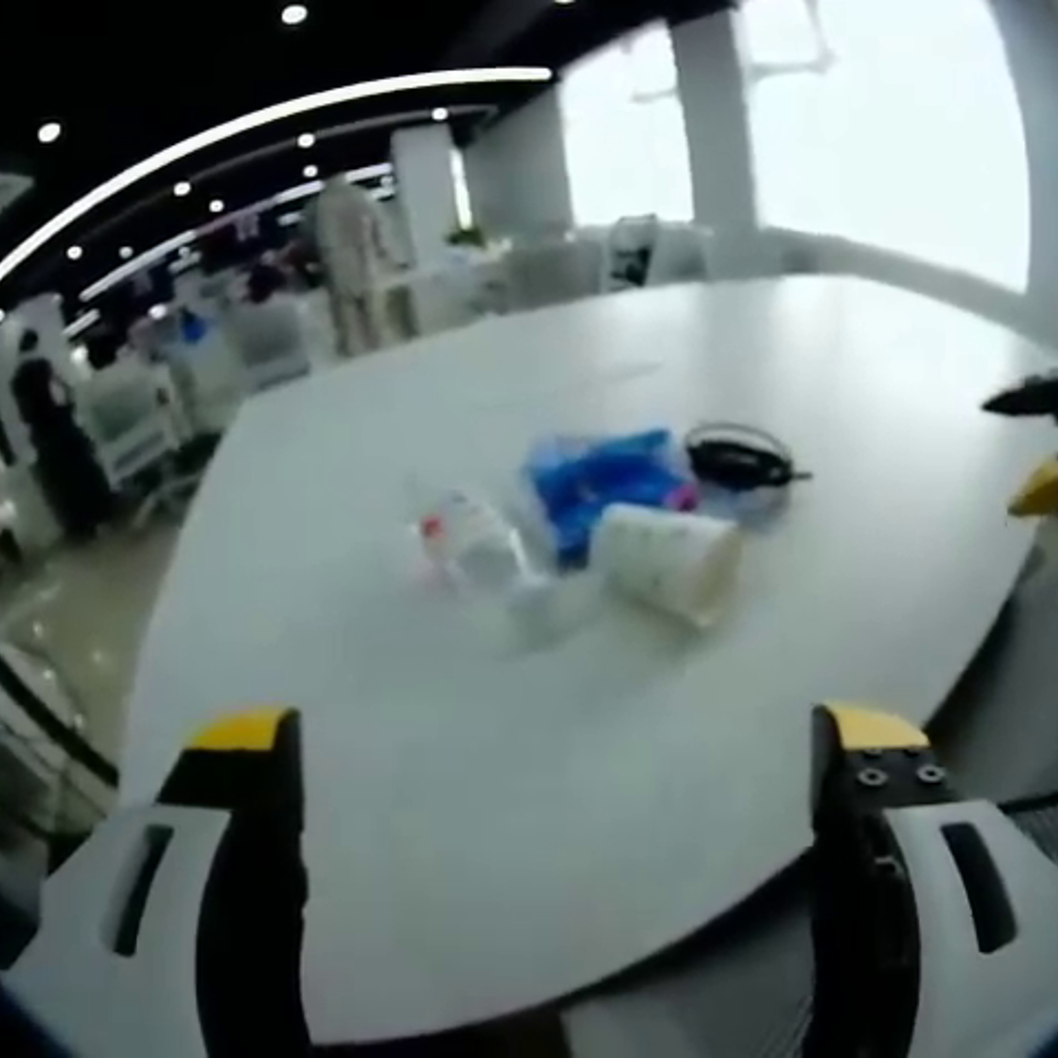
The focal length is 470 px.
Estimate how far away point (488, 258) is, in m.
2.96
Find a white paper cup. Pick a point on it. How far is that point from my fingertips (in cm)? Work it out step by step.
Where the fingertips would meet: at (541, 699), depth: about 12.4 cm
White paper cup: at (671, 560), depth: about 26.3 cm
Ahead = object depth - fingertip depth = 26.3 - 12.4 = 13.9 cm
Right of the fingertips: about 7.2 cm
Down from the fingertips: about -2.6 cm
Total distance = sqrt(ahead^2 + right^2 + down^2) = sqrt(13.9^2 + 7.2^2 + (-2.6)^2) = 15.9 cm
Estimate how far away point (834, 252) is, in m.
1.98
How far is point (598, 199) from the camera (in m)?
3.63
